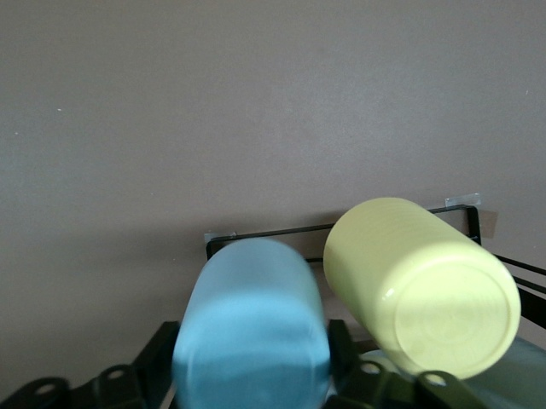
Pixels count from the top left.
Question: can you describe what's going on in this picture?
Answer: a light blue cup and a pale yellow cup are tilted with their bases toward the camera, near a black wire rack by a plain greyish wall. black gripper parts show along the bottom edge, and there's a dull grey-blue object partly hidden under the yellow cup. bits of clear tape are stuck to the wall by the rack.

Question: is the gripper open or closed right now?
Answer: looks open

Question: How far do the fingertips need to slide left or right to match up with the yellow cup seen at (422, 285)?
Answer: 0.068 m right

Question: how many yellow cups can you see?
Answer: just one

